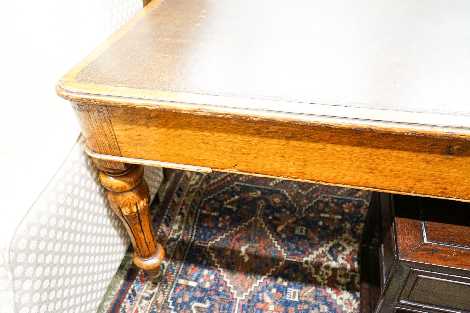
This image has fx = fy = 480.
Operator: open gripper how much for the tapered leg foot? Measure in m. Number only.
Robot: 0.1
